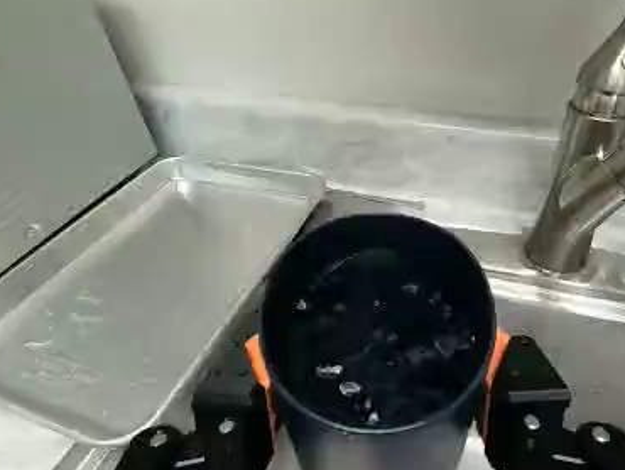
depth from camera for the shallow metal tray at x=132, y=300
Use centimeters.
It's 41 cm away.
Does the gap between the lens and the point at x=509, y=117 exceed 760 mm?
no
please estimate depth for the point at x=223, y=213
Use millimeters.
The point at x=223, y=213 sits about 493 mm away.
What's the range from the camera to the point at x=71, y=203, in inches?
Close to 18 in.
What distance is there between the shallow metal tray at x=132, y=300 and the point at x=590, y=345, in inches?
My estimate is 17 in.
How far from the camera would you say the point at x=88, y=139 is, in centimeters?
I'd estimate 46 cm.
